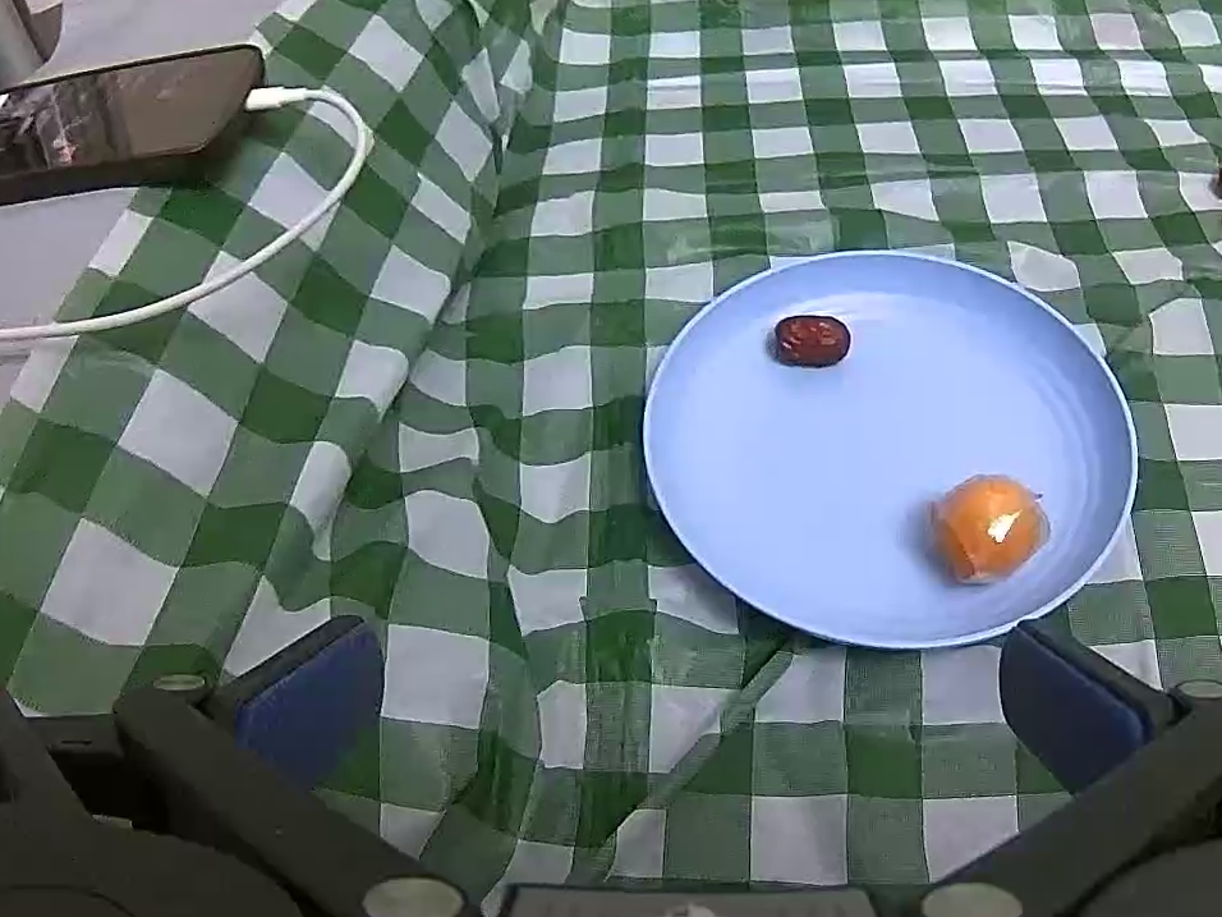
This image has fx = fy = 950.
If the wrapped orange fruit at column 989, row 531 is handed over to where the black phone at column 88, row 145 sits, which way does it travel in the image, left or right?
Answer: left
Would a gripper nudging the wrapped orange fruit at column 989, row 531 straight to the image's closest side edge push it right or left?
Answer: right
Would a person facing the camera need to reach to their left to get the light blue plate at column 804, row 477?
Answer: yes
Which of the small dark red fruit at column 811, row 339 or the wrapped orange fruit at column 989, row 531 would a wiper moving upward from the image's bottom border reach sooner?
Answer: the wrapped orange fruit
Scanning this photo from bottom to top, which do you reach first, the black phone at column 88, row 145 or the small dark red fruit at column 811, row 339?
Answer: the small dark red fruit
